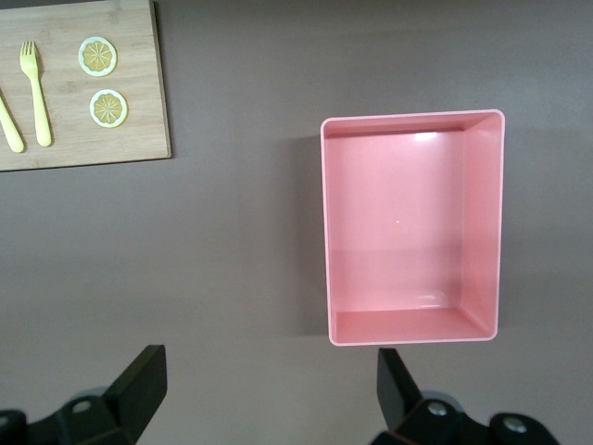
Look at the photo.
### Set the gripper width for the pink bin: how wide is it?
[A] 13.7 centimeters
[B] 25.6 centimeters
[B]

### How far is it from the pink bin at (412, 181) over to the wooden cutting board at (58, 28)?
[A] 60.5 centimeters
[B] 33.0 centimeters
[A]

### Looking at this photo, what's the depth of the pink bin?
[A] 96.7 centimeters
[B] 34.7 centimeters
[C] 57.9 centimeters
[C]

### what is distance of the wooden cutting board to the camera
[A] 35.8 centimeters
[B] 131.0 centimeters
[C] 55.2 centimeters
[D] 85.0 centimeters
[C]

